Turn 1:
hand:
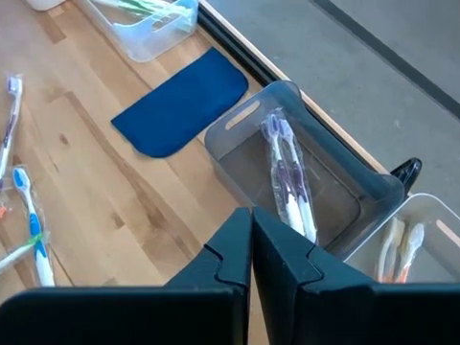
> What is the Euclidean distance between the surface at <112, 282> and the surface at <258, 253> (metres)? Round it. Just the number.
0.32
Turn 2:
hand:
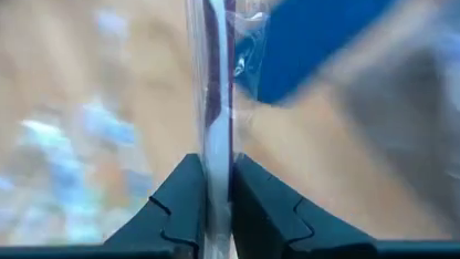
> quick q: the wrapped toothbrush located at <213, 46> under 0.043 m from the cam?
no
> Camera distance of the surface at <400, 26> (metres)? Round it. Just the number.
0.35
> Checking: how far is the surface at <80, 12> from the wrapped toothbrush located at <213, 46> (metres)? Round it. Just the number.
0.48
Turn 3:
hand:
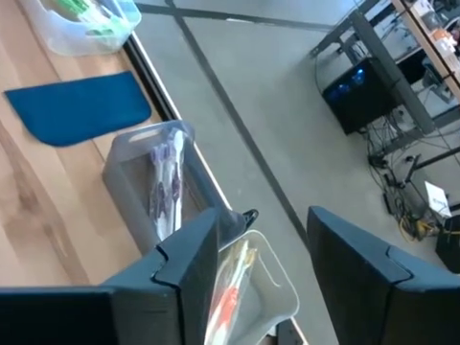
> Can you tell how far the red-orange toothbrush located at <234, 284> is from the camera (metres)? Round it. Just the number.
0.44
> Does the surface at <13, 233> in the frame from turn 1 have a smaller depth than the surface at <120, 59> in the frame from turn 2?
yes
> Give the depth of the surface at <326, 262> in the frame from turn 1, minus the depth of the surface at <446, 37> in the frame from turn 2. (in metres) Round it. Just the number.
-0.24
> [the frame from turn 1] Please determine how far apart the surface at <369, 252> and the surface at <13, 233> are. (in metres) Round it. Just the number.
0.43
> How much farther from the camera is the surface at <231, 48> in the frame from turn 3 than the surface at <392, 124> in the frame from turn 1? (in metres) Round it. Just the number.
0.81
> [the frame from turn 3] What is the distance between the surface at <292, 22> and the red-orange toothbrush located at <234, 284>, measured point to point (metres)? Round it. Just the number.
3.08
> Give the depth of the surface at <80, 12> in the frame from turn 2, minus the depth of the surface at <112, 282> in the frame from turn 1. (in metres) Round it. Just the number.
0.13
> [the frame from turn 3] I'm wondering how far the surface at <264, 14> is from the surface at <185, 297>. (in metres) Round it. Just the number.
3.04
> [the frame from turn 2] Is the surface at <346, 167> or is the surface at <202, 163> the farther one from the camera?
surface at <346, 167>
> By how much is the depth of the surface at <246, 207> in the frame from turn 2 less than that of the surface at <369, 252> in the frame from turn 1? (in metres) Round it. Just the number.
0.28
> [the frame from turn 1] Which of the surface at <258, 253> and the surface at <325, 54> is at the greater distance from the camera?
surface at <325, 54>
